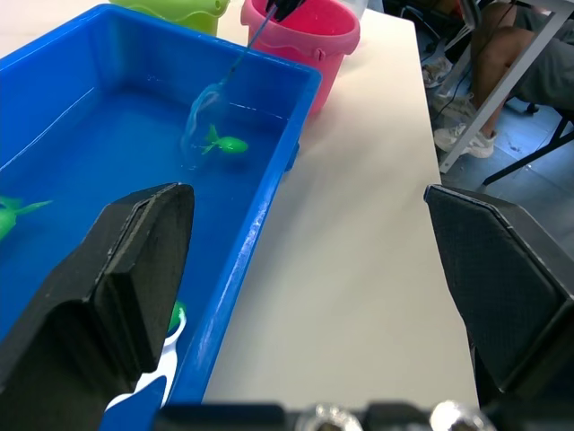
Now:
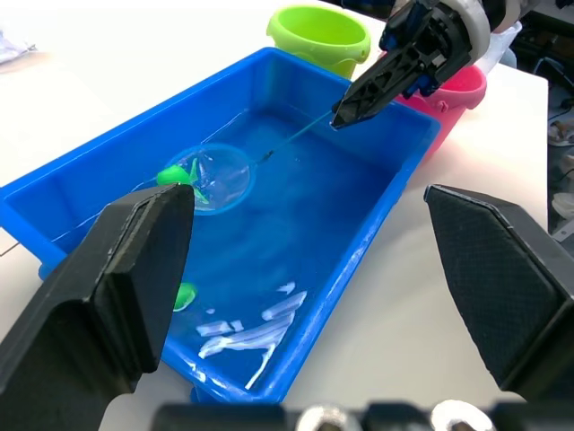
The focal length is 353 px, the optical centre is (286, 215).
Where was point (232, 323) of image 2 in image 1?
hidden
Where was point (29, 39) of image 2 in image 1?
out of view
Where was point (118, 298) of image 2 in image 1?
on the gripper
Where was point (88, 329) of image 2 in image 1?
on the gripper
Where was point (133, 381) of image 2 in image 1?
on the gripper
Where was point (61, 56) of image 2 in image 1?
out of view
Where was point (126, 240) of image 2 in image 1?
on the gripper
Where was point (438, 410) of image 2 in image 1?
on the gripper
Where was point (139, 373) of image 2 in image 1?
on the gripper
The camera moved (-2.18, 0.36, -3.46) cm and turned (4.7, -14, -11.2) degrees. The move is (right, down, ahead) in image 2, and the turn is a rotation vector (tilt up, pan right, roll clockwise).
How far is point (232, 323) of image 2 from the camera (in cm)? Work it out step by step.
Same point in image 1: hidden, so can't triangulate
Depth by eye ≈ 22.8 cm
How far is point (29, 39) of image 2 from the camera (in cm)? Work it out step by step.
Same point in image 1: out of view, so can't triangulate
Depth by eye ≈ 47.1 cm
